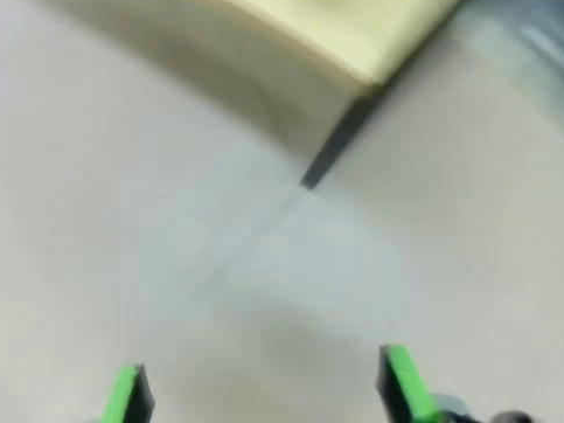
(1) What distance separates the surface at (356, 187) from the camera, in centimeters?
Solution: 33.6 cm.
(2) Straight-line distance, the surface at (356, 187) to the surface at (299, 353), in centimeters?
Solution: 13.7 cm.
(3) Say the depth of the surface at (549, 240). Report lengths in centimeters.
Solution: 32.5 cm.
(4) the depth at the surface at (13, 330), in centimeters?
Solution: 31.6 cm.
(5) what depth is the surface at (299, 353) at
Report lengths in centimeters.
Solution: 31.4 cm.
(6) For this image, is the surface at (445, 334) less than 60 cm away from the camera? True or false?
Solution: True.
